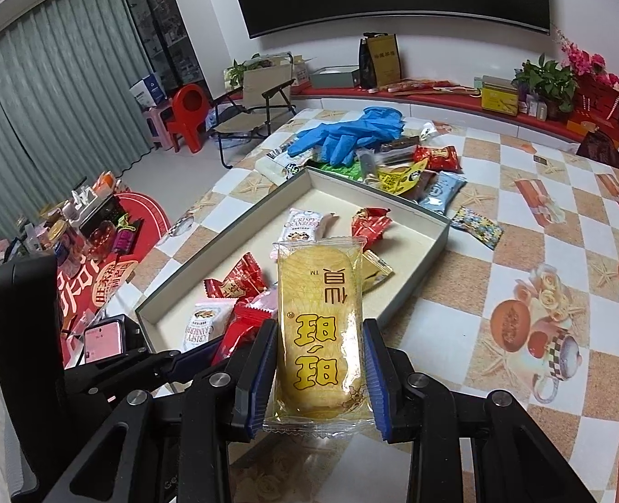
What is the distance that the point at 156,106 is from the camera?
212.1 centimetres

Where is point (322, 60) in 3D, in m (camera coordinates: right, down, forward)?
(0.075, -1.250, 1.538)

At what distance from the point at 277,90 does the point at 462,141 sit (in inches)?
46.68

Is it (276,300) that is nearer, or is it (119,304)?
(276,300)

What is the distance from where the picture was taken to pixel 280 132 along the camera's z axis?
0.531m

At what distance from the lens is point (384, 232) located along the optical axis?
29.9cm

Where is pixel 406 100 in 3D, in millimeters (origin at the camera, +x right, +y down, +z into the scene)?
(455, -720, 1142)

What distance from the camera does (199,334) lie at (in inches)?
9.46

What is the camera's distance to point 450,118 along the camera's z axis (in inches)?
42.37

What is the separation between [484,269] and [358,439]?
19.5 cm

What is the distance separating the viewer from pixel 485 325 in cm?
20.4

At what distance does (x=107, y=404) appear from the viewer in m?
0.108

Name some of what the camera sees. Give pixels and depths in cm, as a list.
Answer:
- red stool (189, 113): 187.4 cm
- folding chair (257, 107): 160.2 cm
- yellow rice-cracker packet (319, 321): 11.4 cm
- checked tablecloth (545, 262): 22.0 cm

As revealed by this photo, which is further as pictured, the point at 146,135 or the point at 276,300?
the point at 146,135

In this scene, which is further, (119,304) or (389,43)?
(389,43)

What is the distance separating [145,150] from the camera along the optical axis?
2522 millimetres

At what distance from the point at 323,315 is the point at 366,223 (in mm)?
171

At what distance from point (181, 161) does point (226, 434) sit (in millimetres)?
2358
